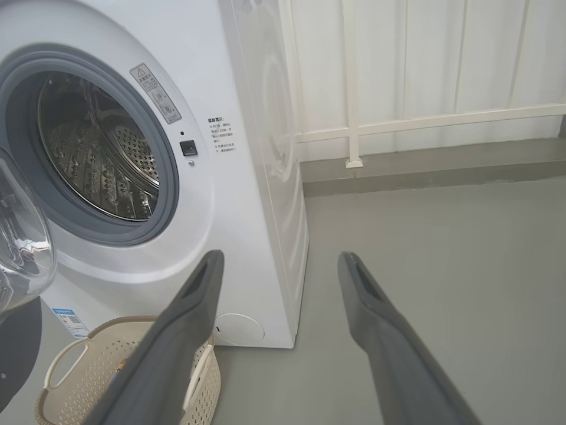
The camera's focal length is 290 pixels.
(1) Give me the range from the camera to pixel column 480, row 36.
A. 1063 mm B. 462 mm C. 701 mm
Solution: A
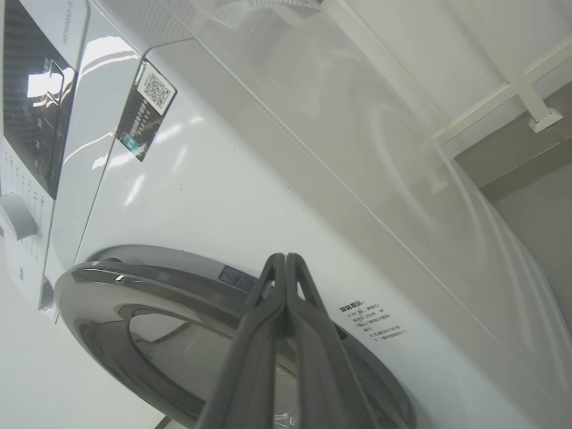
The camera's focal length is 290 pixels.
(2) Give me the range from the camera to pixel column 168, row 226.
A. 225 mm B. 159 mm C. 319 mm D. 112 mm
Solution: A
